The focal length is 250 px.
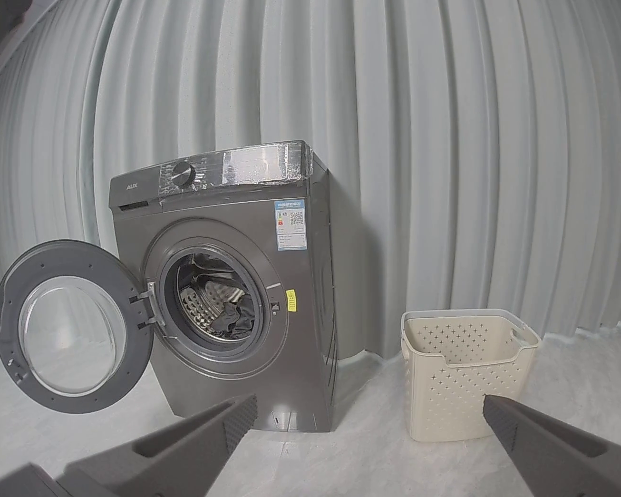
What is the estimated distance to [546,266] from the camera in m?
0.792

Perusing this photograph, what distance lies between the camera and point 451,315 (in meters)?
0.703

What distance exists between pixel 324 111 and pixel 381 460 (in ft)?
3.937

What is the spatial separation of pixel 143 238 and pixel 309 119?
2.435 ft

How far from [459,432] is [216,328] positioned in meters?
0.825

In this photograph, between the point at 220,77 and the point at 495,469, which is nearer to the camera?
the point at 495,469

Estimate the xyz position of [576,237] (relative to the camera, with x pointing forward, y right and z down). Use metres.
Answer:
(0.729, 1.198, -0.089)

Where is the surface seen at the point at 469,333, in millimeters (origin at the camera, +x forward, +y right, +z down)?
(684, 525, 282)

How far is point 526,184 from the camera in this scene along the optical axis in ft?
2.499

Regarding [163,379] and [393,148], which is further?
[393,148]

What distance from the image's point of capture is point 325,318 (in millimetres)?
713

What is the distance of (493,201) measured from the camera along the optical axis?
2.653 ft

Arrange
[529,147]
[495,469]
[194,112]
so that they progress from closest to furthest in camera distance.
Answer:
[495,469] → [529,147] → [194,112]

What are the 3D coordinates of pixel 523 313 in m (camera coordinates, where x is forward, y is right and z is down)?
(0.850, 0.979, 0.291)

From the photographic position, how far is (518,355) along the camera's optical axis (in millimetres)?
442

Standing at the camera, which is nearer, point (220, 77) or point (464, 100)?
point (464, 100)

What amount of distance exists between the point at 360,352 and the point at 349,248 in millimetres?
507

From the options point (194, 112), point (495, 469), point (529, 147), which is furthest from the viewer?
point (194, 112)

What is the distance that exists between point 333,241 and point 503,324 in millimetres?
685

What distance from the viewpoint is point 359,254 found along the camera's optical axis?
39.82 inches

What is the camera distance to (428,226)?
0.904 meters

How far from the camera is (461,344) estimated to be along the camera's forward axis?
0.695m

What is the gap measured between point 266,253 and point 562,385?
1.199 metres
